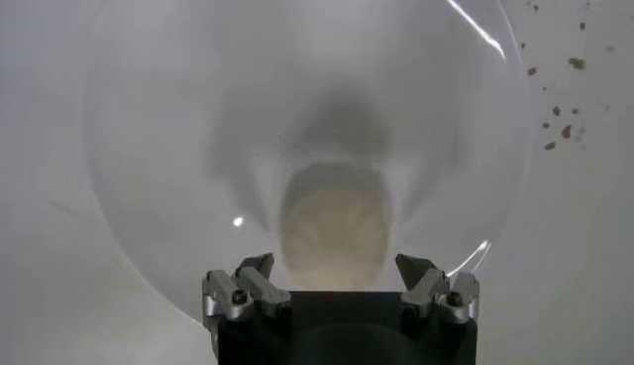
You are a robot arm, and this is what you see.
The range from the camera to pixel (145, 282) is 8.8 inches.
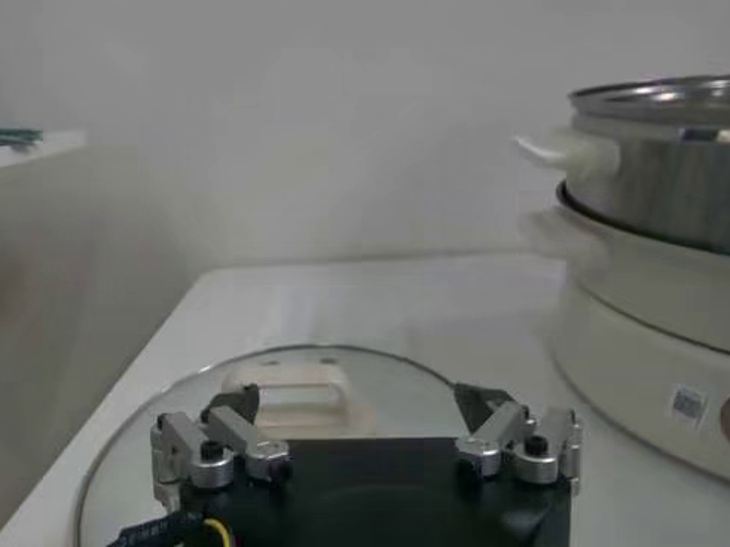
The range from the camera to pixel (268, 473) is 5.9 inches.
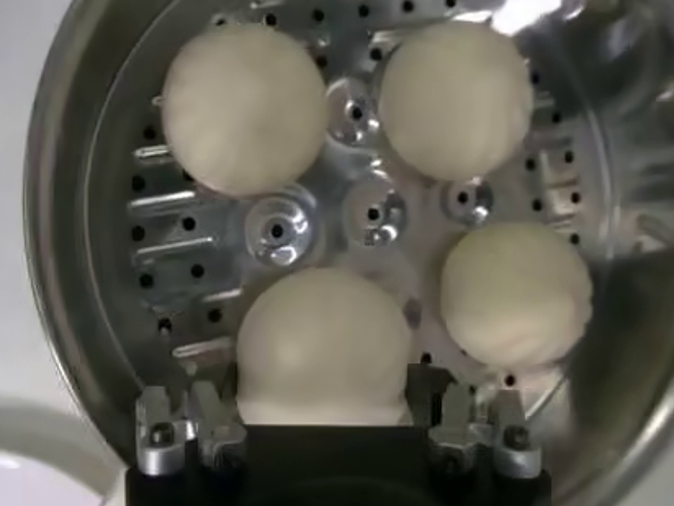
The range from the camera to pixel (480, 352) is 10.5 inches.
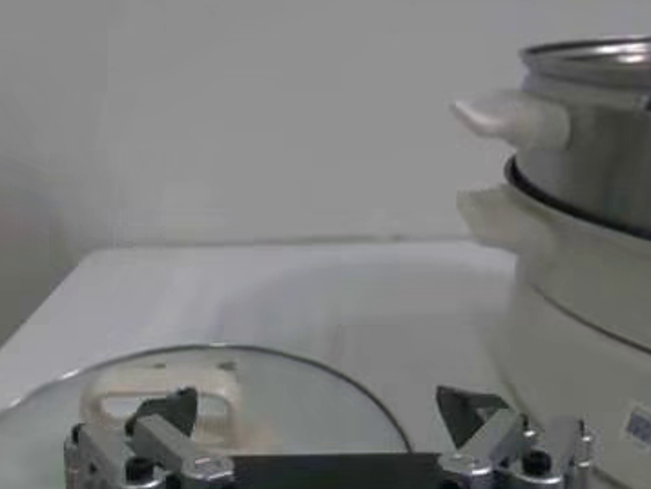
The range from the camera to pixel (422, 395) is 16.4 inches.
